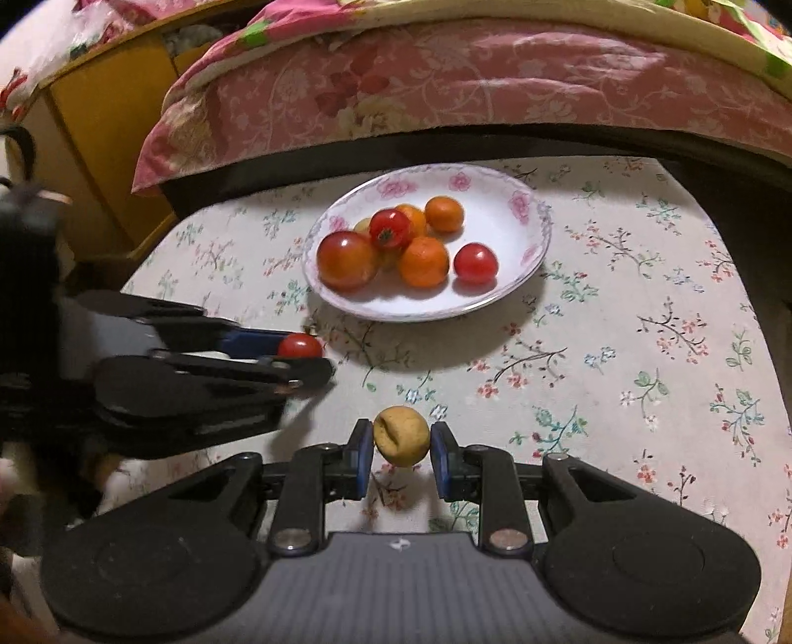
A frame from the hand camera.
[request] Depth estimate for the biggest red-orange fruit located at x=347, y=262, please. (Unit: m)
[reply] Approximately 0.230 m.
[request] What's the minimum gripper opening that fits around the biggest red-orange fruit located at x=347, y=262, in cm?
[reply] I'd say 4.1 cm.
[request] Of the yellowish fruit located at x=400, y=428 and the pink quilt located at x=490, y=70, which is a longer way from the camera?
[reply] It's the pink quilt.
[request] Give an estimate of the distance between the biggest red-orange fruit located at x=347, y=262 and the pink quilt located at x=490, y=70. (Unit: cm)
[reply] About 22.3 cm apart.
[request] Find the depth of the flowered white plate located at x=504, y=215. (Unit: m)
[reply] The camera is 0.274 m from the flowered white plate located at x=504, y=215.
